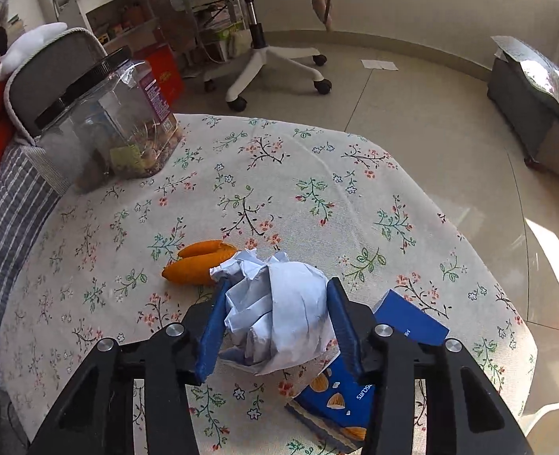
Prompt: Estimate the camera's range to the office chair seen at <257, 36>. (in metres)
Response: Somewhere near 0.747 metres.

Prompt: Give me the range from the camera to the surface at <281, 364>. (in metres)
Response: I'd estimate 0.104 metres.

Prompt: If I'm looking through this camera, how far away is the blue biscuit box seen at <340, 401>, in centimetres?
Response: The camera is 11.1 centimetres from the blue biscuit box seen at <340, 401>.

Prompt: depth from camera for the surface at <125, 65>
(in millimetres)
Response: 186 millimetres from the camera.

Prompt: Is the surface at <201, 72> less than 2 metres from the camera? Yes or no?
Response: Yes.

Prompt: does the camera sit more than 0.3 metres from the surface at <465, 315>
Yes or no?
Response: No.

